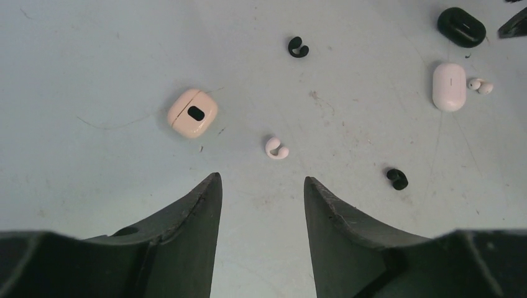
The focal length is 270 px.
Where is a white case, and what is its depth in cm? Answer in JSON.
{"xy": [449, 85], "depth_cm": 33.6}
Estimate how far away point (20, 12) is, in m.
0.312
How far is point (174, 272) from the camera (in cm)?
8.0
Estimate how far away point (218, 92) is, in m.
0.322
